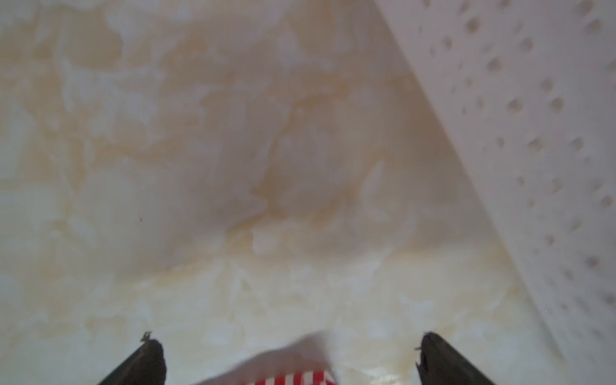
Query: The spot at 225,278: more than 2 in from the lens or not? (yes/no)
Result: yes
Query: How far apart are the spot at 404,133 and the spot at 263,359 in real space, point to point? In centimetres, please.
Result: Close to 11.6 cm.
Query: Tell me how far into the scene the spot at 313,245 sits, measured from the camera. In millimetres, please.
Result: Roughly 125 mm.
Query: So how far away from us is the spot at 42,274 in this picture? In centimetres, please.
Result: Roughly 11.4 cm from the viewpoint.
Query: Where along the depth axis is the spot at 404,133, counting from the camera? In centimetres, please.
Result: I'd say 12.8 cm.
